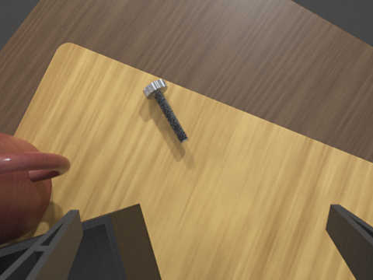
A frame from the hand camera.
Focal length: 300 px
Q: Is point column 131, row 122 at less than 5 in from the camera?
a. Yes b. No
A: b. No
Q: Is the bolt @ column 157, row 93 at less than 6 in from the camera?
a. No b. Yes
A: a. No
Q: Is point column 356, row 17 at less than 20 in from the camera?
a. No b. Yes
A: a. No
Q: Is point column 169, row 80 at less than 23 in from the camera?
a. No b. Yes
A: b. Yes
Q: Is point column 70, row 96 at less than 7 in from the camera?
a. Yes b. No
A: b. No
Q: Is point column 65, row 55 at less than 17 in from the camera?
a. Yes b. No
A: a. Yes
